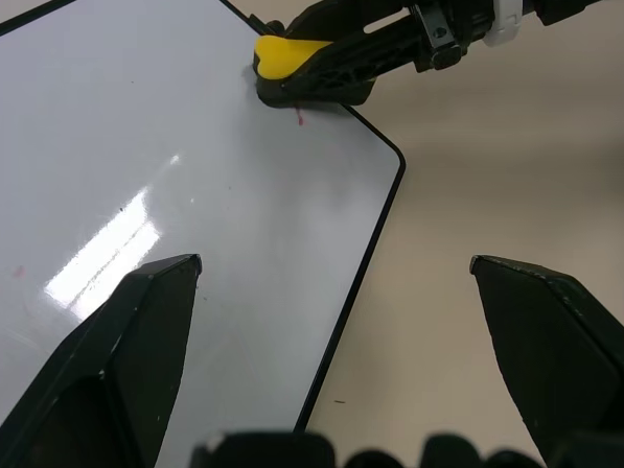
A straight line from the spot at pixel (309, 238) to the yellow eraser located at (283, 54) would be 9.6 centimeters long.
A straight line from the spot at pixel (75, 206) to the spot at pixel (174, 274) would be 10.5 centimeters long.
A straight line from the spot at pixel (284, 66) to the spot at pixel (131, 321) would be 17.7 centimeters long.
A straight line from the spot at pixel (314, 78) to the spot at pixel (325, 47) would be 1.6 centimeters long.
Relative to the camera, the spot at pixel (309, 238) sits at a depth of 21.9 centimeters.
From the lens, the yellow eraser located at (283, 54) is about 21.0 centimeters away.
